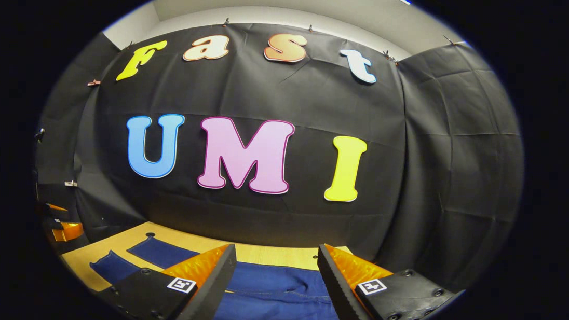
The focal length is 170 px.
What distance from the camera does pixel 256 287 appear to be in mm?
373

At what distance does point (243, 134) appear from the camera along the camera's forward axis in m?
0.622

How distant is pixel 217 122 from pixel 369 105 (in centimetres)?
70.7

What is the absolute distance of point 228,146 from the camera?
2.011ft

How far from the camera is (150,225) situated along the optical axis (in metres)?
0.582

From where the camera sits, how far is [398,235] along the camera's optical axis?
682mm

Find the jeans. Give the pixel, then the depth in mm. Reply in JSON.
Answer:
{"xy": [275, 292], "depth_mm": 356}

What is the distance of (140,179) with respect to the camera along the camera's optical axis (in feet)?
1.775

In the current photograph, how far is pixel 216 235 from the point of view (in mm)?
629

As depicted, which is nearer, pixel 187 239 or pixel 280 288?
pixel 280 288

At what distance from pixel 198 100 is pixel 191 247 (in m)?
0.708

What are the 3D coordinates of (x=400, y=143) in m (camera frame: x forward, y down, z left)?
(0.743, -0.112, -0.630)

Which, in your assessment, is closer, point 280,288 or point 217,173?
point 280,288

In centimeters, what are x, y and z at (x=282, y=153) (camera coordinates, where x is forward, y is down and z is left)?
(64.1, -2.7, 0.7)

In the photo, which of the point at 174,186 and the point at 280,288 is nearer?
the point at 280,288

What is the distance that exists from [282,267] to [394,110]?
1.014 m

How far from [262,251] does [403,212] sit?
77.1 centimetres

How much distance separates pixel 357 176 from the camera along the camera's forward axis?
27.49 inches
